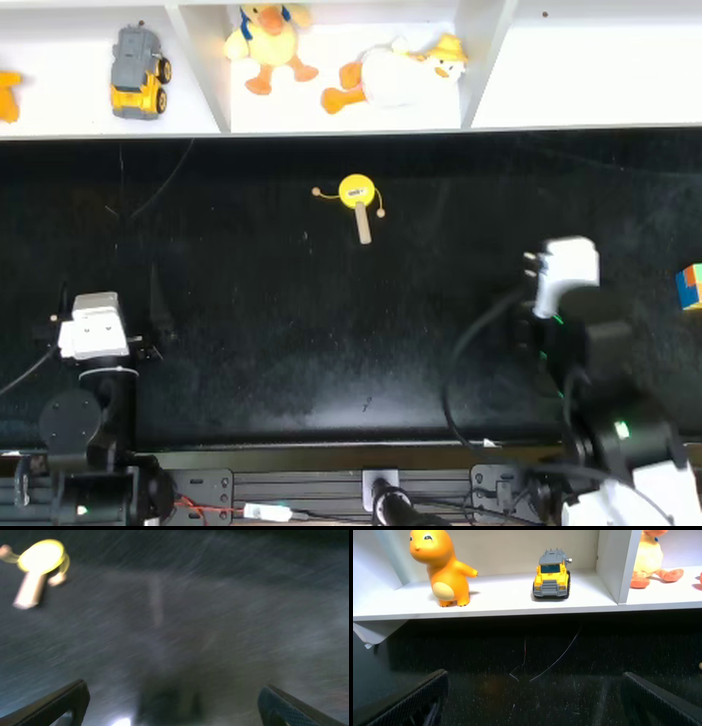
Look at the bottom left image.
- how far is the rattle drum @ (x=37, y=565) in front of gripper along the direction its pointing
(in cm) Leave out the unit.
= 17.8
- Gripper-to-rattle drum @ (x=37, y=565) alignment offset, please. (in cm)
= left: 18.9 / up: 3.6
